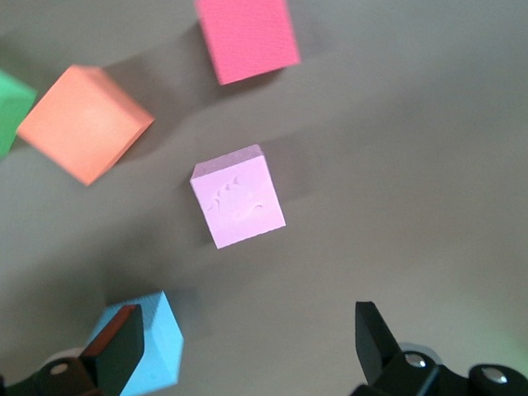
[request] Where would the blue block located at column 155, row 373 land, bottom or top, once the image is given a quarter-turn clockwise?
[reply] Top
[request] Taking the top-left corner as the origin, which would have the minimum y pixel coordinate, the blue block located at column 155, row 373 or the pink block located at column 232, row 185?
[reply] The pink block
